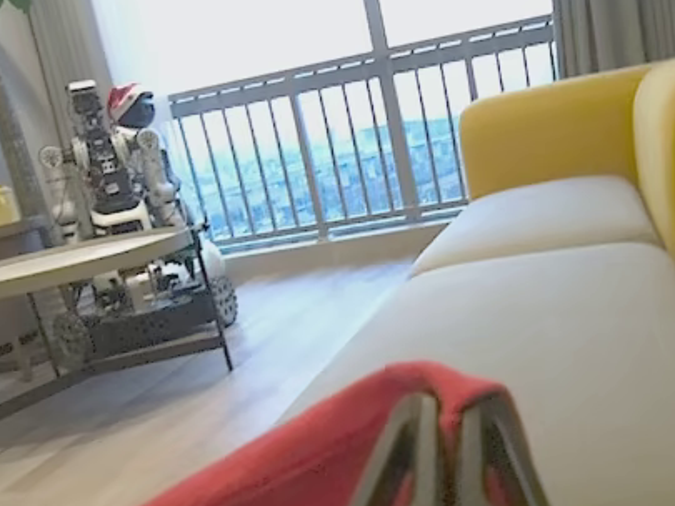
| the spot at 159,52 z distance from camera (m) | 4.49 |
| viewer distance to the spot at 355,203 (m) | 4.30 |
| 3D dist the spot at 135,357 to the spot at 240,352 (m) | 0.37 |
